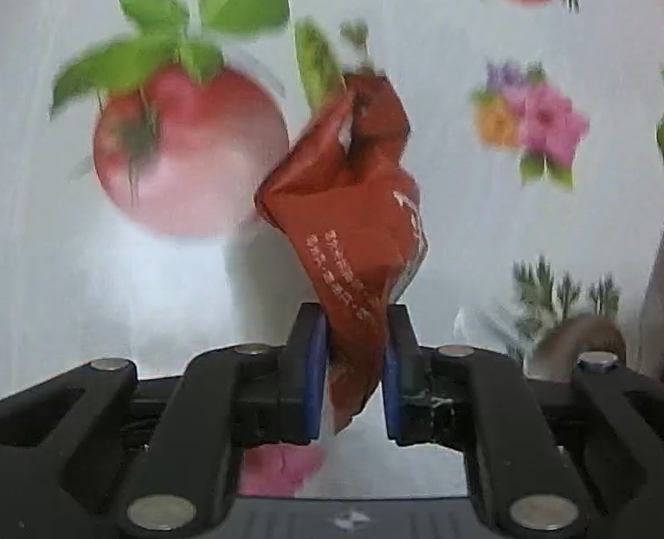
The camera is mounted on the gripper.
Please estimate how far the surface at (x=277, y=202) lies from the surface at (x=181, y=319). 6.4 cm
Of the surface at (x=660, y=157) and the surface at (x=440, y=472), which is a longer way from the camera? The surface at (x=660, y=157)
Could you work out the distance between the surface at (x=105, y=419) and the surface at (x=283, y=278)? 13.2 cm
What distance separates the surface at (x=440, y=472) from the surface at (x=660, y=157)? 17.8 cm
